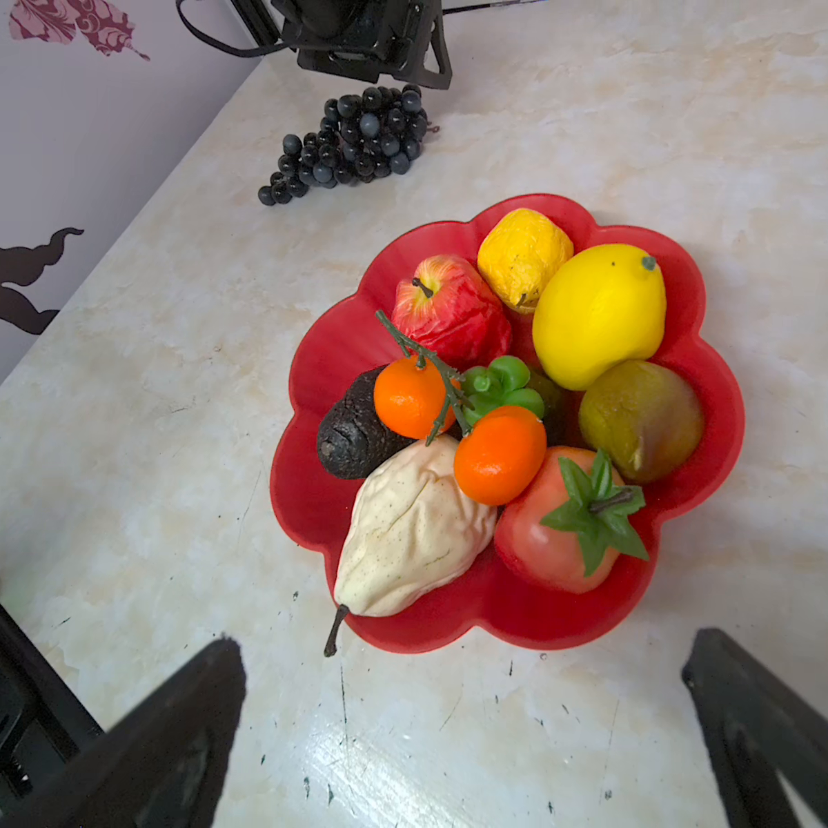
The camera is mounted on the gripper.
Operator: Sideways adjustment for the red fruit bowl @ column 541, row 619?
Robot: right 0.030 metres
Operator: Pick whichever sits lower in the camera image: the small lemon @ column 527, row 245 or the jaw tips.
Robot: the jaw tips
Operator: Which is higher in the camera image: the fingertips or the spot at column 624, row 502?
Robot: the spot at column 624, row 502
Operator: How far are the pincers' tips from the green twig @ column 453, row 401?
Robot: about 0.130 metres
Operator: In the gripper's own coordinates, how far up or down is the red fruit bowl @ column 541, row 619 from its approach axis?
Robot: down 0.079 metres
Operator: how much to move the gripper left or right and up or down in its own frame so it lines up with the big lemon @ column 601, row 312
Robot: right 0.061 metres, up 0.025 metres
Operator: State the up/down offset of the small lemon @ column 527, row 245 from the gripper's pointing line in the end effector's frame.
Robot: up 0.042 metres
